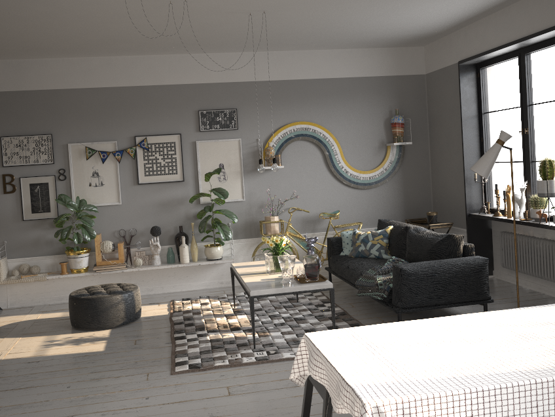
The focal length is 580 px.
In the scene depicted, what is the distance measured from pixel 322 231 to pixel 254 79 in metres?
2.20

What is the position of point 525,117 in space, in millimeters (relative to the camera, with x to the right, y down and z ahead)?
(2613, -958, 6136)

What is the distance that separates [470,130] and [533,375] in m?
5.39

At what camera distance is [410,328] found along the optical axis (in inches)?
103

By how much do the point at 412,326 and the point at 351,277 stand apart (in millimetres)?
3545

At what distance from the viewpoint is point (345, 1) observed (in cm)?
530

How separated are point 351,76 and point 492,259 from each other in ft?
9.61

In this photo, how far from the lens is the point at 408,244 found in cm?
605

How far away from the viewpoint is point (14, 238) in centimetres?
700

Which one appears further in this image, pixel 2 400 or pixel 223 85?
pixel 223 85

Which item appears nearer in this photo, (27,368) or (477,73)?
(27,368)

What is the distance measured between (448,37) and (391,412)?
6227 mm

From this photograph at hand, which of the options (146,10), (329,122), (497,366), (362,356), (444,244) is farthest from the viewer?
(329,122)

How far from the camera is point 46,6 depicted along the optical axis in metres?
4.81

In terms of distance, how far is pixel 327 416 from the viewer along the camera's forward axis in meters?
2.64

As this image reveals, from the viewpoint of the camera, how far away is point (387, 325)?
269 cm

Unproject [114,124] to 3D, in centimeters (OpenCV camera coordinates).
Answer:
(-203, -105, 714)

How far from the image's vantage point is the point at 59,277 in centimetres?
684

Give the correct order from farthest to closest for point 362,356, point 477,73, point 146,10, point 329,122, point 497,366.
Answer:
point 329,122
point 477,73
point 146,10
point 362,356
point 497,366

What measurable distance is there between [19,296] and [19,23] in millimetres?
3405

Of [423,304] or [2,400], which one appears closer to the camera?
[2,400]

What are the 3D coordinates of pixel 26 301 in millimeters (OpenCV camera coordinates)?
(-3069, 1131, 7064)

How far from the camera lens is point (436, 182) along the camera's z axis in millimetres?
7822
